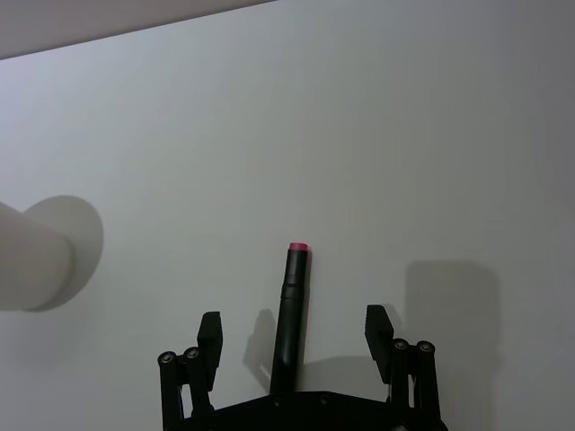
Distance, point <192, 62> to point <368, 116>?
a. 6.7 inches
b. 4.3 inches

a. 6.7 inches

is point <205, 30> behind point <523, 143> depth-wise
a. No
b. Yes

b. Yes

Verify: point <192, 62> has smaller depth from the camera than point <368, 116>.
a. No
b. Yes

a. No

Guess how far point <139, 168> is from the lens.
a. 11.5 inches
b. 6.6 inches

a. 11.5 inches

What distance is point <455, 14> from the camera at?
a. 39.5 inches
b. 11.6 inches
c. 21.4 inches

b. 11.6 inches

camera to point <145, 253> distance pls
a. 103.6 inches
b. 22.5 inches
c. 10.5 inches
d. 48.3 inches

c. 10.5 inches

